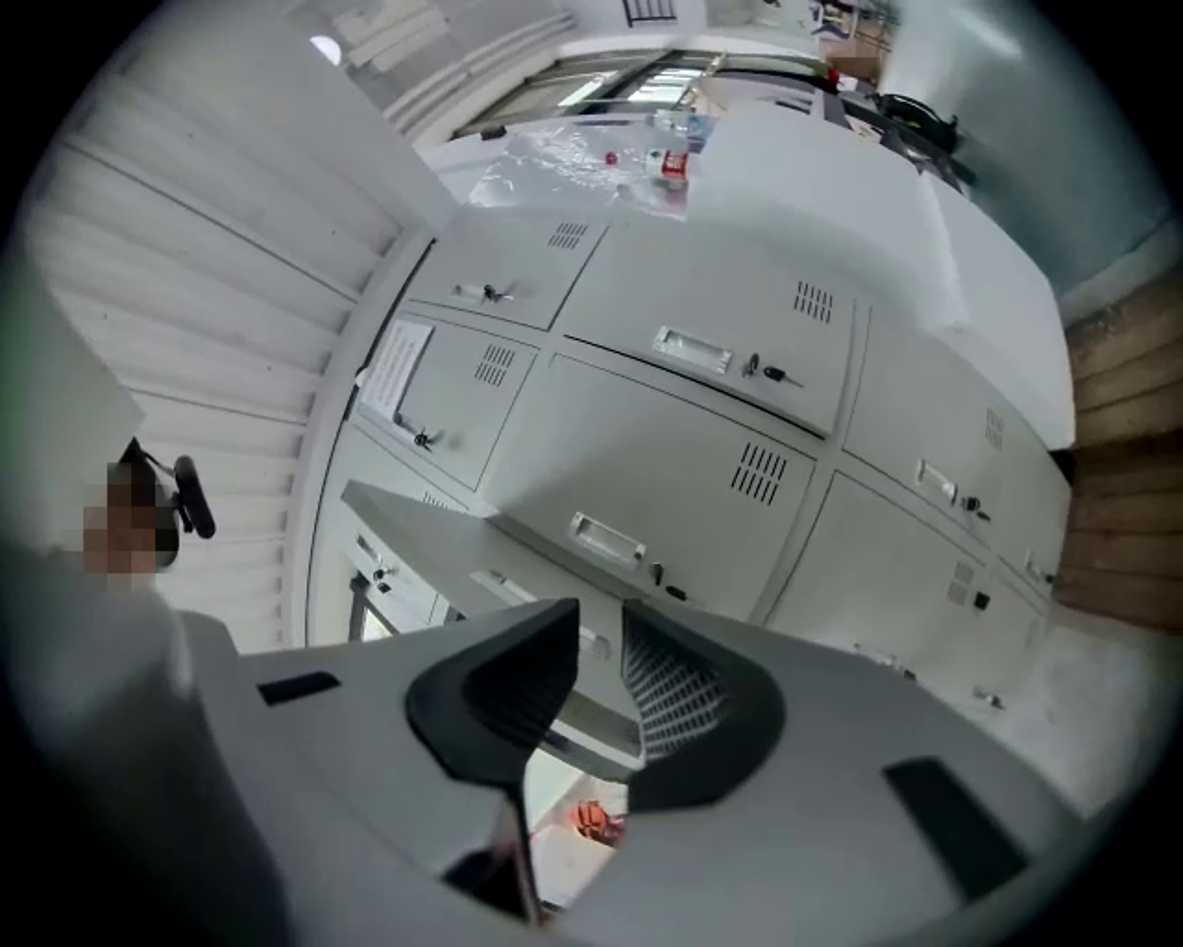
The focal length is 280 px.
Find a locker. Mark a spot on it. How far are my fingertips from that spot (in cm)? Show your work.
Where the fingertips would meet: pixel (580, 598), depth ≈ 10.7 cm
Locker: pixel (655, 489), depth ≈ 36.7 cm
Ahead = object depth − fingertip depth = 36.7 − 10.7 = 26.0 cm
Right of the fingertips ≈ 8.3 cm
Down from the fingertips ≈ -2.3 cm
Distance = √(ahead² + right² + down²) = √(26.0² + 8.3² + (-2.3)²) = 27.4 cm
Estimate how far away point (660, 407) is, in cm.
37.4
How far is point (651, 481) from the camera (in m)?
0.37
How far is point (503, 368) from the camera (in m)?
0.44
